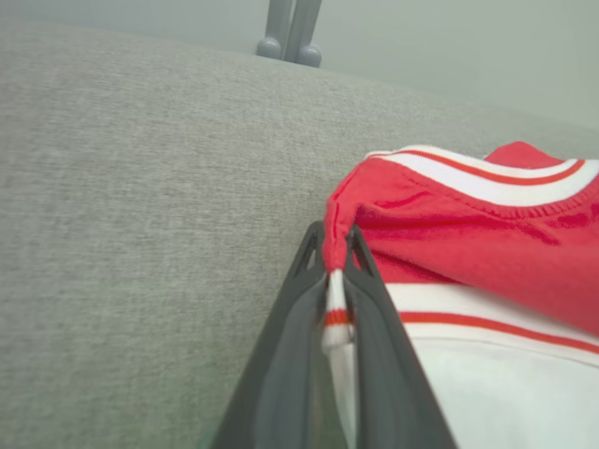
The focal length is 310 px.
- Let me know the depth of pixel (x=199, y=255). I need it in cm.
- Approximately 11.5 cm
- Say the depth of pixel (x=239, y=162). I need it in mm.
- Approximately 145 mm
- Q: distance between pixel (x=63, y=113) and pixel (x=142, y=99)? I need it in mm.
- Approximately 34 mm
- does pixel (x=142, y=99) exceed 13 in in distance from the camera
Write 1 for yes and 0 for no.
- 0
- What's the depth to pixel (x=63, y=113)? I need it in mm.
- Approximately 139 mm
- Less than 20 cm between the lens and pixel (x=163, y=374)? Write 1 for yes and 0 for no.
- 1
